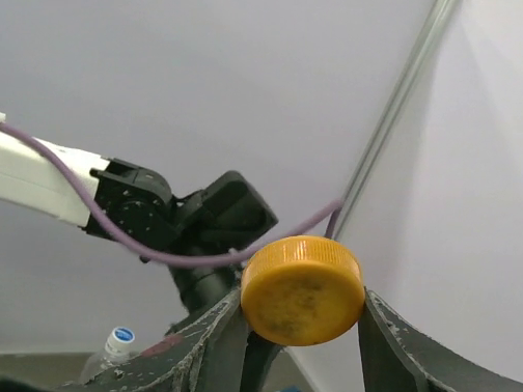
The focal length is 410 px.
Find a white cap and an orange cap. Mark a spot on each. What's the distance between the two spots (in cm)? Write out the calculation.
White cap: at (120, 339), depth ≈ 53.0 cm
Orange cap: at (303, 287), depth ≈ 12.8 cm
Difference in the image plane ≈ 27.3 cm
Depth difference = 53.0 − 12.8 = 40.2 cm
Straight-line distance = √(difference in the image plane² + depth difference²) = √(27.3² + 40.2²) = 48.6 cm
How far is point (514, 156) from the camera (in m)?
0.72
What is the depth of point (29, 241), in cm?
69.2
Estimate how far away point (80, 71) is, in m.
0.61
